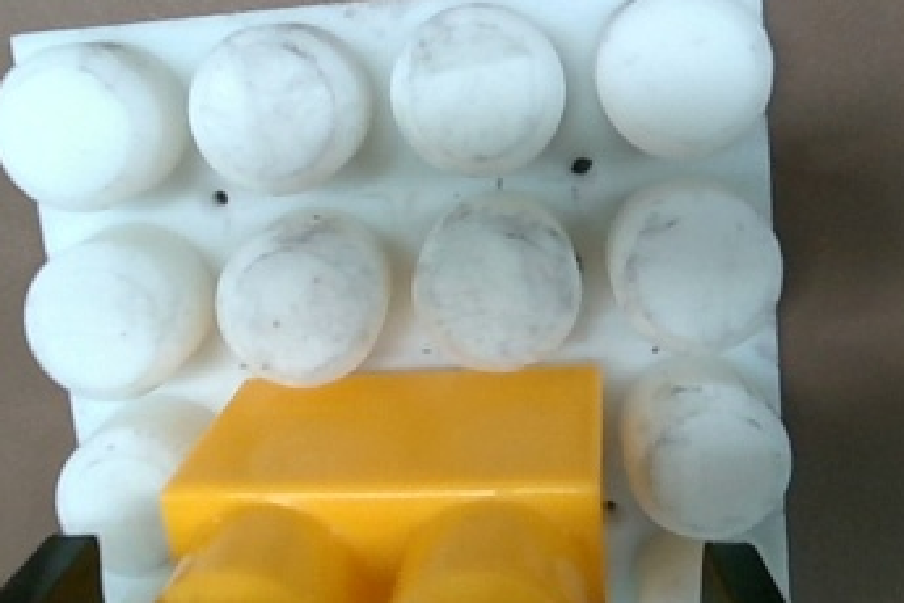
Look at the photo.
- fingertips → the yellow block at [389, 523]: 1.1 in
